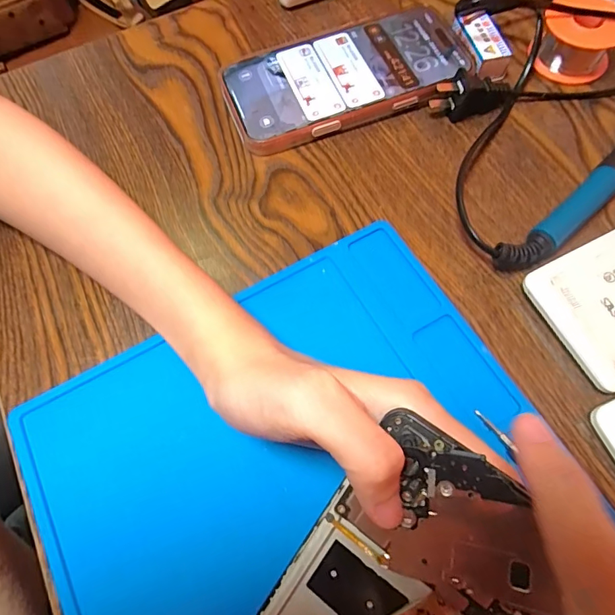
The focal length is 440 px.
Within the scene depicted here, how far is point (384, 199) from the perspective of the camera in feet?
0.91

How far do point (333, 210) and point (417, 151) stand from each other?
0.07 metres

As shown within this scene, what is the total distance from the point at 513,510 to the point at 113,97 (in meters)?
0.34

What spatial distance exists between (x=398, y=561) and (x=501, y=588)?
32mm

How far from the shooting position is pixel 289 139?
287mm

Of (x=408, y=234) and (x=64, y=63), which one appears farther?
(x=64, y=63)

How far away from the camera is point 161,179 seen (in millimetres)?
287

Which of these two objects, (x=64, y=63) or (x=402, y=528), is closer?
(x=402, y=528)

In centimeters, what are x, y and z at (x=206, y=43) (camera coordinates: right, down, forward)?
(-7.8, -20.4, 34.4)

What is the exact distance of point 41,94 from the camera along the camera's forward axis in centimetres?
32.1

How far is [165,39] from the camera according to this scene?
0.34 meters

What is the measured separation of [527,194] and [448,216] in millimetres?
53

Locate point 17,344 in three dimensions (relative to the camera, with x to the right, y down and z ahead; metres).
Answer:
(-0.159, 0.020, 0.244)

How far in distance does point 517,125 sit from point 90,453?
0.32 m

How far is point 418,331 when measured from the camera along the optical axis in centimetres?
23.8

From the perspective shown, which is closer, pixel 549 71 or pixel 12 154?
pixel 12 154

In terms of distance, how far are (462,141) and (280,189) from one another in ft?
0.41

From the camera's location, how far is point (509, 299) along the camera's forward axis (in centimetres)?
24.6

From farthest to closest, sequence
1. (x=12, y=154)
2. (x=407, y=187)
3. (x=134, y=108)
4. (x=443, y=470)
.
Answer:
(x=134, y=108) > (x=407, y=187) > (x=12, y=154) > (x=443, y=470)

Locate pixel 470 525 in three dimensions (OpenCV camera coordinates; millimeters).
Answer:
(51, 69, 140)

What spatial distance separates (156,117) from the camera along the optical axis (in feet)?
1.02

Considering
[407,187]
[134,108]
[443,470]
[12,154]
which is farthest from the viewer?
[134,108]

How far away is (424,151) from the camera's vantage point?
0.29 metres
